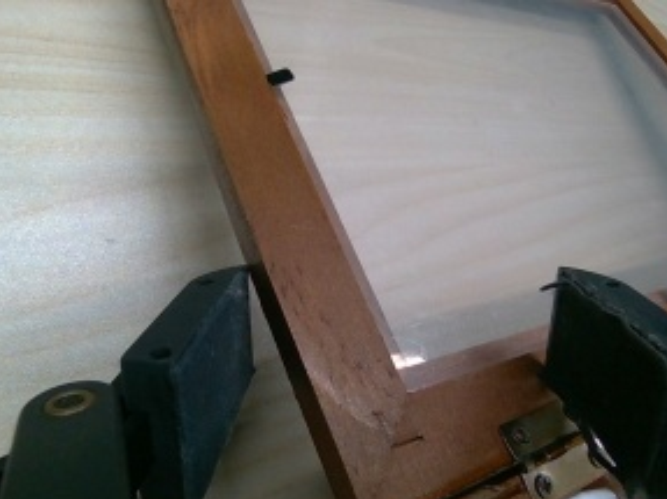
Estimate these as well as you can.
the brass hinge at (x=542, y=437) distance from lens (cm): 9.4
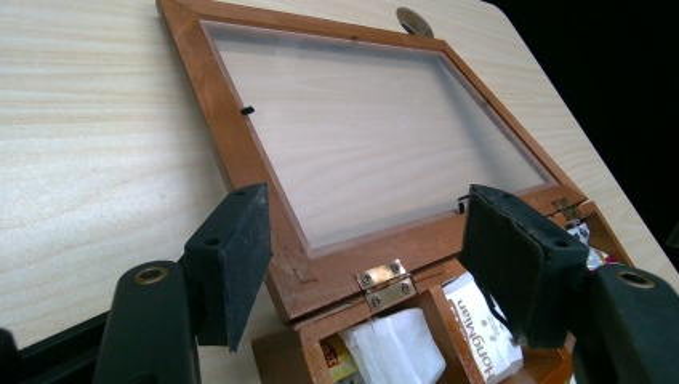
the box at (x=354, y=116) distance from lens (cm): 24.8
